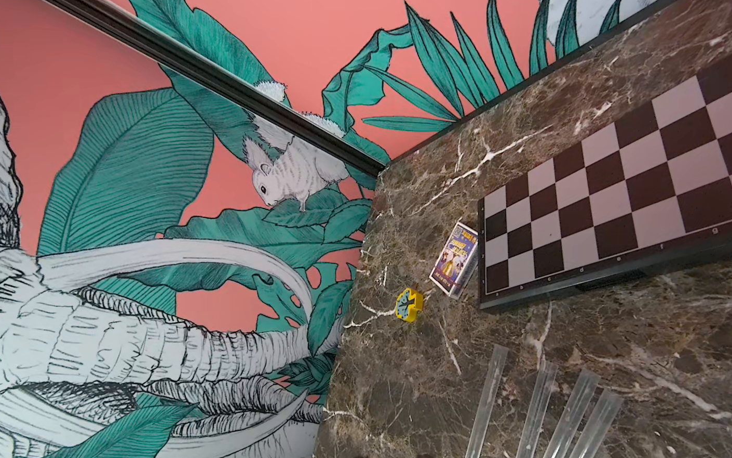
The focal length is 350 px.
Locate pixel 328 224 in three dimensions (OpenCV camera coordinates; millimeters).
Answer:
(-84, -6, 821)

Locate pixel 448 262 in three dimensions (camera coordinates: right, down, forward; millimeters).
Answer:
(119, 46, 489)

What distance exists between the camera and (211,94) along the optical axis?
746mm

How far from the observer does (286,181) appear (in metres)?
0.791

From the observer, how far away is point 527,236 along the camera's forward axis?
1.223 feet

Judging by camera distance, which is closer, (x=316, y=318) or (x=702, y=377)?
(x=702, y=377)

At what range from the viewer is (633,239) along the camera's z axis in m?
0.277

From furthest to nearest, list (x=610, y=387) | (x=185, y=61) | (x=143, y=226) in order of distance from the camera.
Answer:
(x=185, y=61), (x=143, y=226), (x=610, y=387)

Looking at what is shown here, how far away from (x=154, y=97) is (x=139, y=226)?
0.225 metres

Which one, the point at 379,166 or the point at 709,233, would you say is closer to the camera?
the point at 709,233

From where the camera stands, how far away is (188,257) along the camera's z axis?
26.57 inches

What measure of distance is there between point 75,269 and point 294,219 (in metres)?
0.375

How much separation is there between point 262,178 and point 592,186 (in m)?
0.621

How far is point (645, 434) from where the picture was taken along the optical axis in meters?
0.243

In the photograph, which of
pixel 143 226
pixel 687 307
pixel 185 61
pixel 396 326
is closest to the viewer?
pixel 687 307

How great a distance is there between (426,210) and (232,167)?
40.4 cm

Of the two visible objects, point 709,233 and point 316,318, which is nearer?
point 709,233

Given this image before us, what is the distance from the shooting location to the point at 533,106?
18.69 inches

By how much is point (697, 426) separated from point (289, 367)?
2.168 feet

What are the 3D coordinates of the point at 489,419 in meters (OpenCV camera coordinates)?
(0.138, 0.198, 0.363)

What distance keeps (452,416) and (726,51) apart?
0.428 metres

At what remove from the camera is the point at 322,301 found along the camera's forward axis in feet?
2.578

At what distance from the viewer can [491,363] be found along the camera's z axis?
1.241 ft
